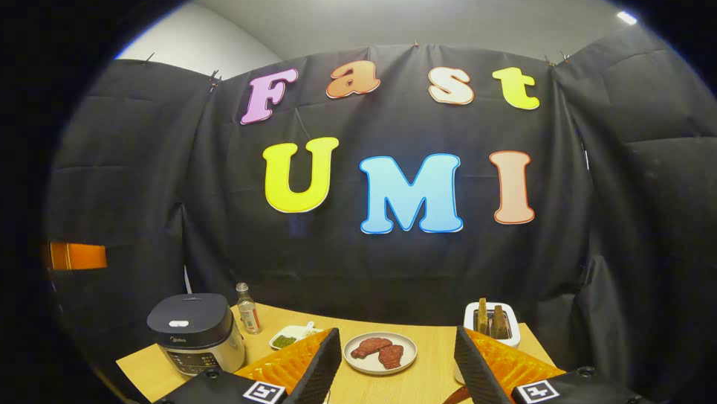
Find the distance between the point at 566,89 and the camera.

69.0 cm

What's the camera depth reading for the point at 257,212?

95.5 cm

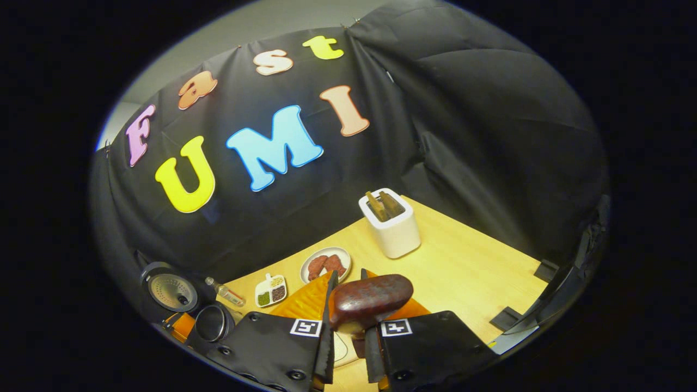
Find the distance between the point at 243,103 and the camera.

55.9 cm

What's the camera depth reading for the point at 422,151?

91.5 cm

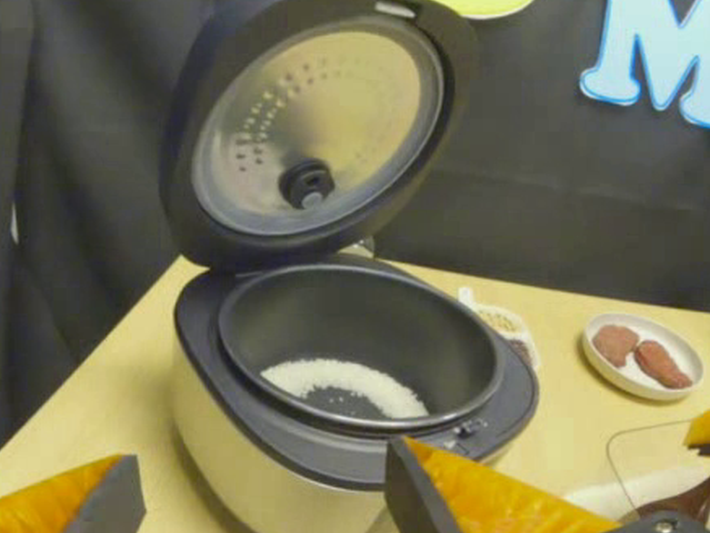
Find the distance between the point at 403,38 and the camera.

33.6 cm

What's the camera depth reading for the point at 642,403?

62.1 cm

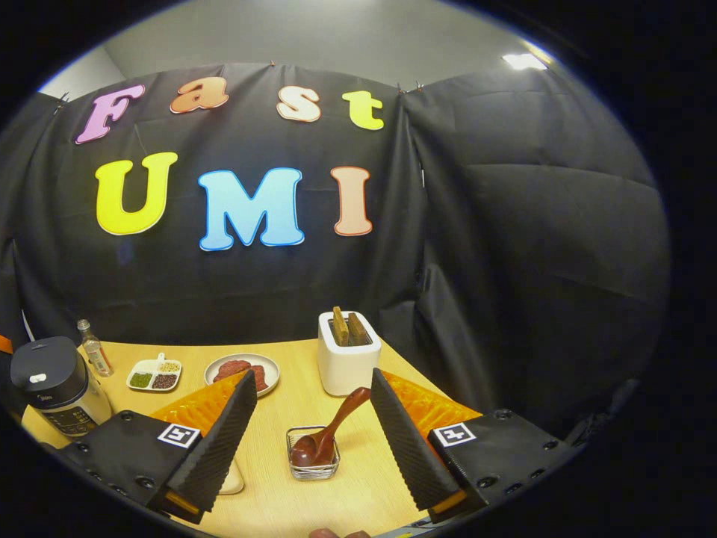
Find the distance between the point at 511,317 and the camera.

72.1 cm

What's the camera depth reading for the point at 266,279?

78.5 cm

